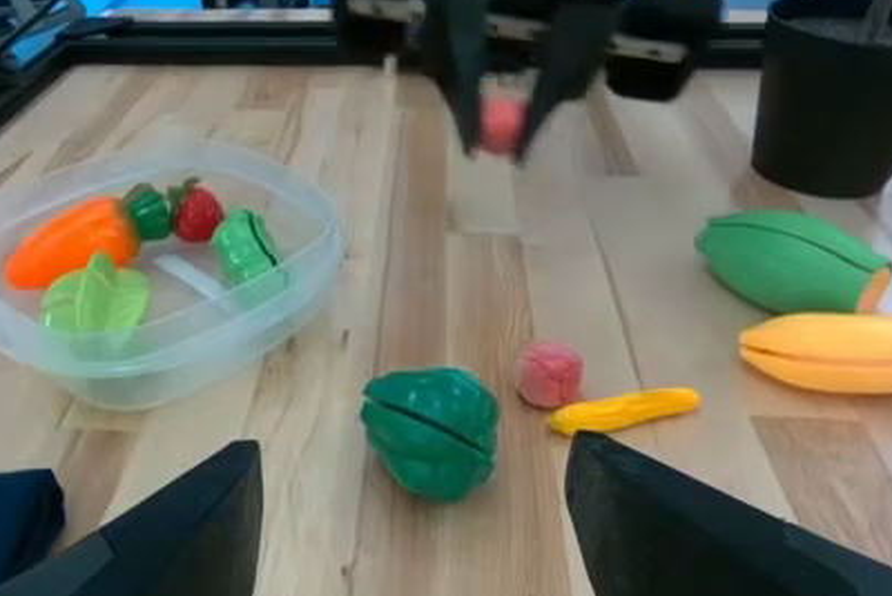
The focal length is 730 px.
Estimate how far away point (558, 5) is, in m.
0.344
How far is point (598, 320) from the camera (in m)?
0.362
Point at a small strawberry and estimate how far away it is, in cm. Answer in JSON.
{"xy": [199, 210], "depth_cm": 40.8}
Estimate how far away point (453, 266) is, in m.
0.404
